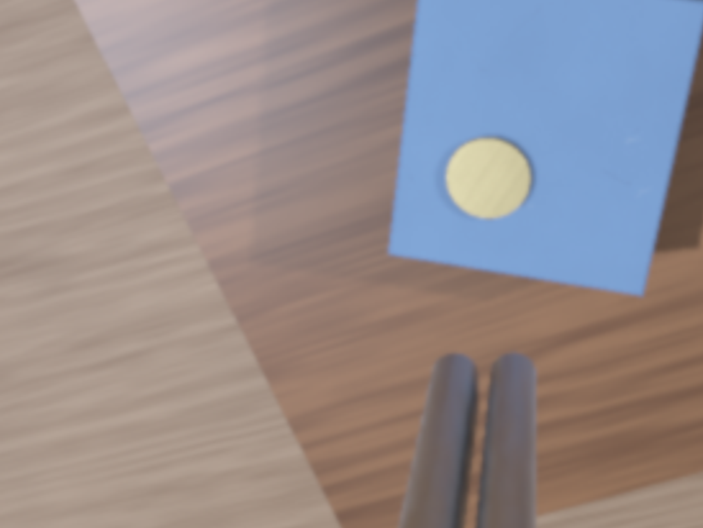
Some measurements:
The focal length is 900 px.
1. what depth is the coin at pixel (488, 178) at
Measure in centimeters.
22.9 cm
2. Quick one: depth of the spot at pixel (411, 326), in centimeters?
28.7 cm
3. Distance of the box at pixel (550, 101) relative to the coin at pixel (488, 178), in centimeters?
2.5 cm
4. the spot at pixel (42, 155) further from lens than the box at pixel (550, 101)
yes
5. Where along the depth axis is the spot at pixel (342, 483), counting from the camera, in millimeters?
316 mm
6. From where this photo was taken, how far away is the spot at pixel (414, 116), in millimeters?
229 mm
